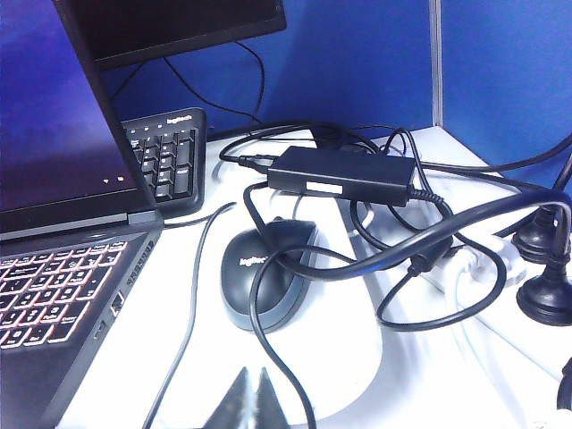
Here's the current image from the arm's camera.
Straight-line range from the fingertips to the mouse at pixel x=241, y=281: 16cm.
